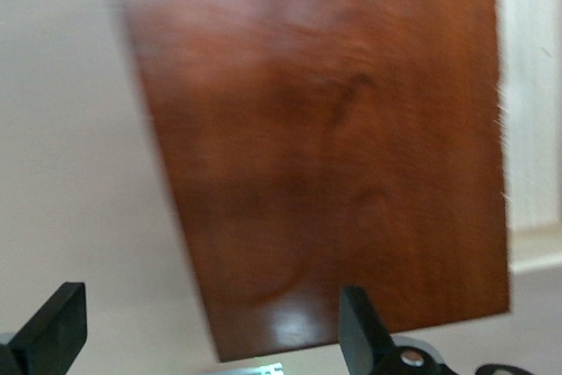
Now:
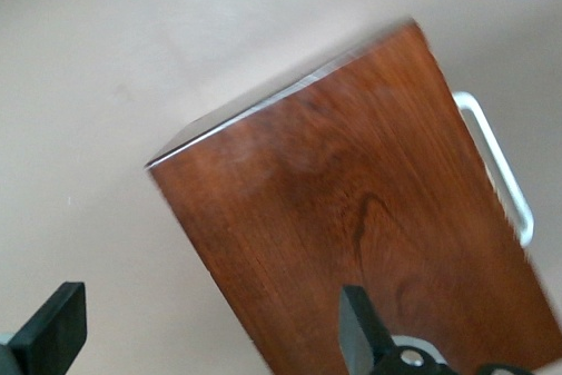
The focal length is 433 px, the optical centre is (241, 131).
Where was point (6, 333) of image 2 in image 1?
out of view
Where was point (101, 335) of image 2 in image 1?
[0, 191]
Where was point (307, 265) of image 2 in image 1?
[265, 141]
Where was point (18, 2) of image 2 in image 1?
out of view
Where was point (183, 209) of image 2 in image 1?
[134, 28]
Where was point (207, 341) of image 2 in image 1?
[118, 227]
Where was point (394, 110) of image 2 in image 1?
out of view
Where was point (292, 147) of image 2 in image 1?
out of view
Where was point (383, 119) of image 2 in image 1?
out of view
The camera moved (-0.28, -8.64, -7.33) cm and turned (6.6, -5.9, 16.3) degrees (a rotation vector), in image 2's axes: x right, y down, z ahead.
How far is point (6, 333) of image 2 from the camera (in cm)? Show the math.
In image 1: out of view, so can't triangulate
Depth: about 64.6 cm
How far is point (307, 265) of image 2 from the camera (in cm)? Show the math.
In image 1: (265, 141)
Lens distortion: small
Corrected for the turn = (265, 141) rotated by (-6.6, 5.9, -16.3) degrees = (319, 177)
Shift in y = 177 - 265 = -88 px
Pixels from centre = 177 - 131 = 46 px
Depth = (focal length * move down - pixels from centre * move ahead) / shift = (433 * (-8.64) - 46 * (-7.33)) / (-88) = (-3741.12 - (-337.18)) / (-88) = -3403.94 / (-88) = 38.7 cm
